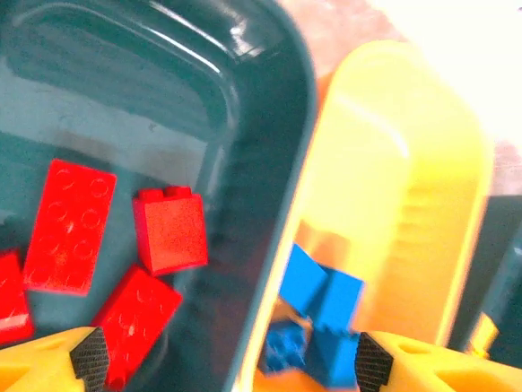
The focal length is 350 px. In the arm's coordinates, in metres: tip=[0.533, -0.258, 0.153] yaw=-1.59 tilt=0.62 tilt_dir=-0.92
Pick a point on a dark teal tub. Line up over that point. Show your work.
Dark teal tub: pixel (262, 90)
Going straight down, the gripper lands at: (123, 258)
Gap right in the image ≈ 0.072 m
Gap up in the image ≈ 0.098 m
Image right, in the arm's axes = (cos(yaw), sin(yaw)) = (cos(-1.59), sin(-1.59)) = (-0.019, -1.000)
Image up, in the arm's axes = (-sin(yaw), cos(yaw)) = (1.000, -0.019)
Move = gap right × image right + gap up × image up = 0.072 × (-0.019, -1.000) + 0.098 × (1.000, -0.019) = (0.097, -0.074) m
New position = tip + move = (0.533, -0.258) + (0.097, -0.074) = (0.630, -0.332) m
Length of the move = √(0.097² + (-0.074)²) = 0.122 m
Already lined up (within 0.02 m)? 0.122 ≥ 0.02, so no
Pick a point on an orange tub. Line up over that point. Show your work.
Orange tub: pixel (414, 179)
Going straight down, the gripper lands at: (123, 258)
Gap right in the image ≈ 0.239 m
Gap up in the image ≈ 0.051 m
Image right, in the arm's axes = (cos(yaw), sin(yaw)) = (cos(-1.59), sin(-1.59)) = (-0.019, -1.000)
Image up, in the arm's axes = (-sin(yaw), cos(yaw)) = (1.000, -0.019)
Move = gap right × image right + gap up × image up = 0.239 × (-0.019, -1.000) + 0.051 × (1.000, -0.019) = (0.046, -0.240) m
New position = tip + move = (0.533, -0.258) + (0.046, -0.240) = (0.579, -0.498) m
Length of the move = √(0.046² + (-0.240)²) = 0.244 m
Already lined up (within 0.02 m)? 0.244 ≥ 0.02, so no
